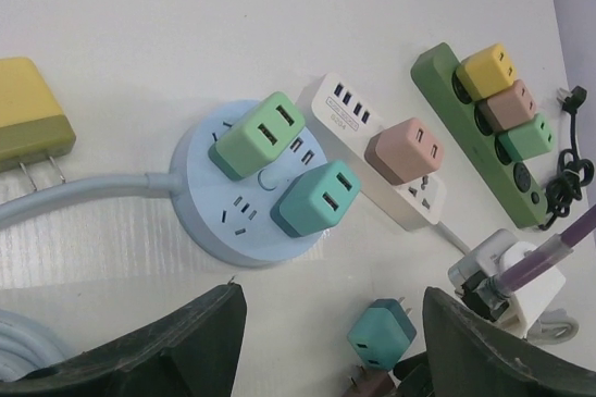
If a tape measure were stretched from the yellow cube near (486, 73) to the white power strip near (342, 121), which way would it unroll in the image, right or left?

Left

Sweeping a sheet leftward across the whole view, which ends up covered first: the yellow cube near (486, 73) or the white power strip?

The yellow cube

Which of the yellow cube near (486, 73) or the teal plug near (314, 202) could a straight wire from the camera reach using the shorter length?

The teal plug

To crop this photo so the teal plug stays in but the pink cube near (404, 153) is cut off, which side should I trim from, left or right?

Right

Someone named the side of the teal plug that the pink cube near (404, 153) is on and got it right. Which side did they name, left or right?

Right

